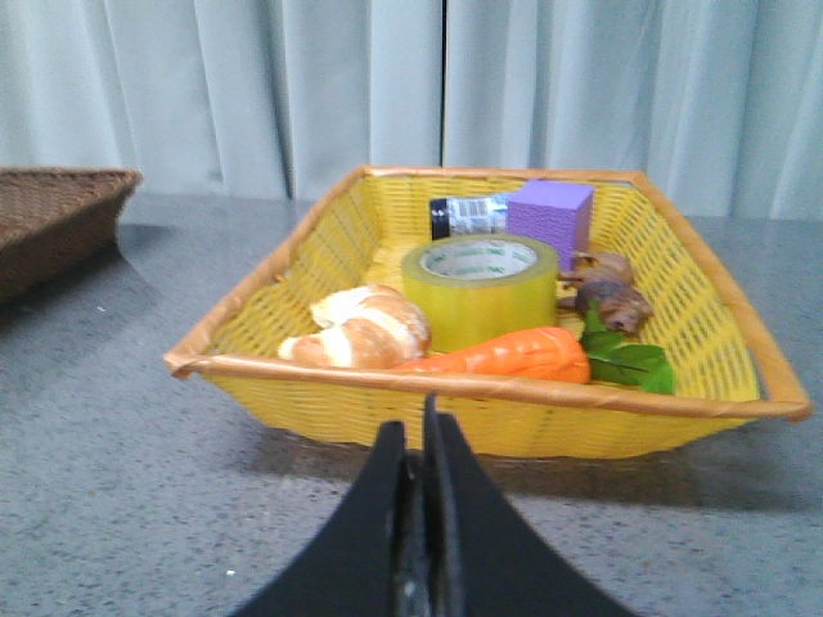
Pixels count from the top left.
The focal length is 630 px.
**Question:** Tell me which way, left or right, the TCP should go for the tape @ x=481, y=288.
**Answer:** right

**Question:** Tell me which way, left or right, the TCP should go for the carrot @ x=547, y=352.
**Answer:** right

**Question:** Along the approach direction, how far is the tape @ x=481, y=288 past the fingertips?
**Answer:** about 11.1 in

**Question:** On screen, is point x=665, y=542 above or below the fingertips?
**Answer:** below

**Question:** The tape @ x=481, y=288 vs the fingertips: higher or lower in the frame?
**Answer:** higher

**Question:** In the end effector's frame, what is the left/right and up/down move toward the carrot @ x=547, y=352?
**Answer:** right by 2.9 in, down by 3.4 in

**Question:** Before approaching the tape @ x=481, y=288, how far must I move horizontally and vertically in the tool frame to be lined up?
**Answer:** right by 1.7 in, down by 2.7 in

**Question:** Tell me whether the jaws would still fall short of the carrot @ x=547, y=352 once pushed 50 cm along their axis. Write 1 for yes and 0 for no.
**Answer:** 0

